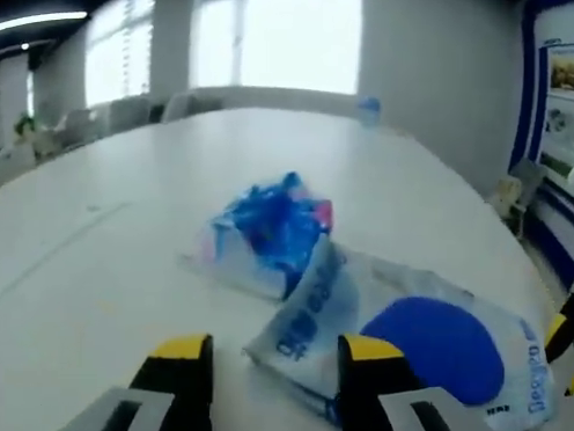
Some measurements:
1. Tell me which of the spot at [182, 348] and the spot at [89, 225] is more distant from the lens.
The spot at [89, 225]
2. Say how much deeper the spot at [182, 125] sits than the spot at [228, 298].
Approximately 70.4 centimeters
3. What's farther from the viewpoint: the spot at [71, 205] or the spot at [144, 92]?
The spot at [144, 92]
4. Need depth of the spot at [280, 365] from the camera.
Approximately 10.1 centimeters
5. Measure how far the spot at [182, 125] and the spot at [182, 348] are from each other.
Approximately 94.6 centimeters
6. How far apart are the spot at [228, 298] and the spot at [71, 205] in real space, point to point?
Approximately 28.9 centimeters
